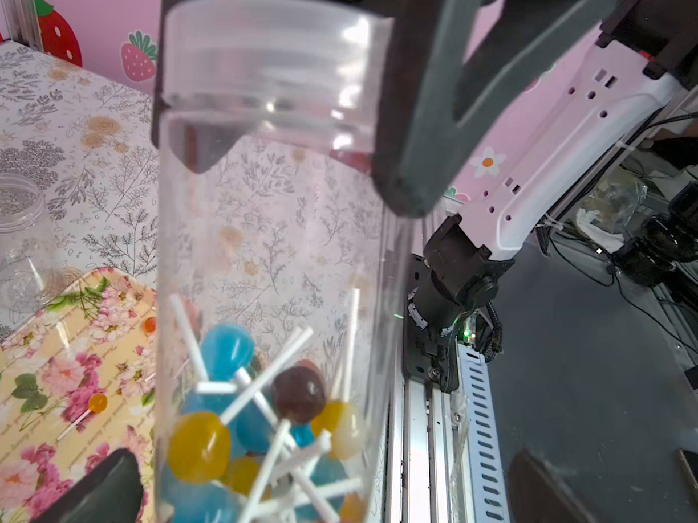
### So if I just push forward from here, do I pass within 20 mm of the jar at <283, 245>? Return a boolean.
false

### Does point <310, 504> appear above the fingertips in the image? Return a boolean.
false

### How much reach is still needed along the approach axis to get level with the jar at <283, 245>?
0.5 cm

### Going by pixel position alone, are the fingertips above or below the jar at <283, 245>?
below

